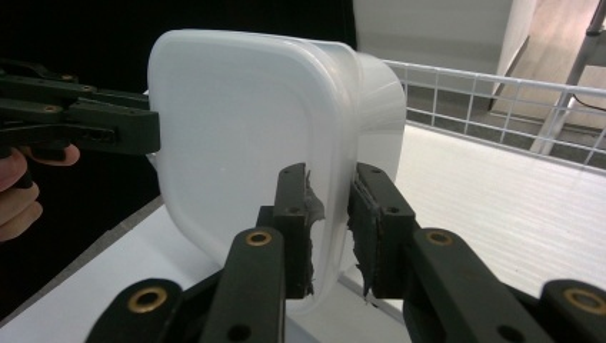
(1) Do you have the container in sight?
Solution: Yep
(2) What's the distance to the point at (16, 133) from the camera position, in cm?
Solution: 15.7
(3) Tell me how far it is between the point at (396, 42) and the point at (36, 112). Use cm.
Solution: 180.7
